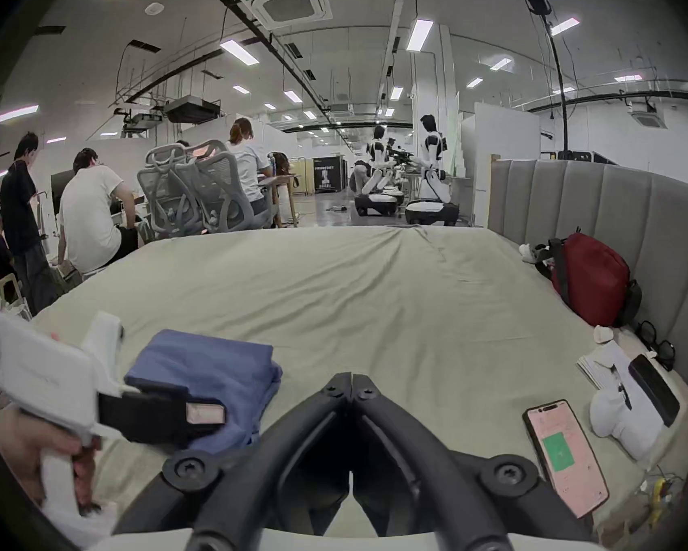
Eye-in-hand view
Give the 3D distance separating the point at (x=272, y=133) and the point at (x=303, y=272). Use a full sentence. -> A string stretched from the point at (x=272, y=133) to the point at (x=303, y=272) would measure 7.891 metres.
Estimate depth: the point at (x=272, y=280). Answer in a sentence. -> The camera's distance to the point at (x=272, y=280) comes out to 0.568 metres.
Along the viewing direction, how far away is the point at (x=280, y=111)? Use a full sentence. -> The distance between the lens and the point at (x=280, y=111) is 6.536 metres.
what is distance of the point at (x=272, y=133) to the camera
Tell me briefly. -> The camera depth at the point at (x=272, y=133) is 6.528 metres.
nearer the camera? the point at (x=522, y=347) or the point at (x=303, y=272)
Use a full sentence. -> When the point at (x=522, y=347) and the point at (x=303, y=272) are compared by distance to the camera, the closer is the point at (x=522, y=347).
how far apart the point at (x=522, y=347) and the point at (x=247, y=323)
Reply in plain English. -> Straight-line distance, the point at (x=522, y=347) to the point at (x=247, y=323): 0.484 metres.
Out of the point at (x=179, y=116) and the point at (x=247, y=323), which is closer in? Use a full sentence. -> Of the point at (x=179, y=116) and the point at (x=247, y=323), nearest the camera position is the point at (x=247, y=323).
